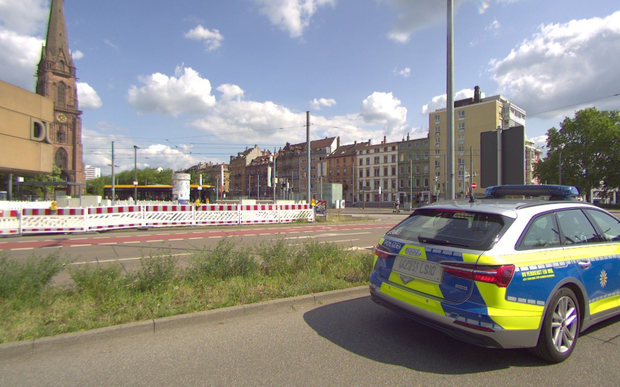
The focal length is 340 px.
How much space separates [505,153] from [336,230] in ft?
23.3

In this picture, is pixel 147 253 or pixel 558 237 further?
pixel 147 253

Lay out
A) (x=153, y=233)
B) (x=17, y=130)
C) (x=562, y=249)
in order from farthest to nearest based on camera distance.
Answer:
1. (x=17, y=130)
2. (x=153, y=233)
3. (x=562, y=249)

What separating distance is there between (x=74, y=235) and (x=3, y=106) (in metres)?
12.8

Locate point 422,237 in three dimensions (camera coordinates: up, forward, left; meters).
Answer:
(-0.42, 3.33, -1.11)

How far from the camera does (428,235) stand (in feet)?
11.2

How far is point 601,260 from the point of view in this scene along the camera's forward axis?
3.56m

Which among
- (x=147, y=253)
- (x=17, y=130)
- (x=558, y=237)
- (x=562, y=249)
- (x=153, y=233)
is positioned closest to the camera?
(x=562, y=249)

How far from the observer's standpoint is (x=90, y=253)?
870 centimetres

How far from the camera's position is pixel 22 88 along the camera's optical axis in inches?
799

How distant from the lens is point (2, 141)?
19047 mm

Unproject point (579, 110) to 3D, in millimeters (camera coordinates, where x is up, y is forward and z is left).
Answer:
(15994, 67508, -54241)

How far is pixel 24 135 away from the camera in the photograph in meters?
20.6

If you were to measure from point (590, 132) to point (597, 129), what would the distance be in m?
1.46

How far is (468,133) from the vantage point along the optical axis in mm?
77739

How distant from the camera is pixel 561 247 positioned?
336cm

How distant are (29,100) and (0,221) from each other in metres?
7.46

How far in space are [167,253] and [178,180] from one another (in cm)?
1301

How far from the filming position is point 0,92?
62.0 ft

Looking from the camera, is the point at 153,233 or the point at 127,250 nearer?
the point at 127,250

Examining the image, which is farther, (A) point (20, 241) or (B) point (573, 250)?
(A) point (20, 241)

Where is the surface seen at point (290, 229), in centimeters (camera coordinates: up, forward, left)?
(-151, 1495, 85)

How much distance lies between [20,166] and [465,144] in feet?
260
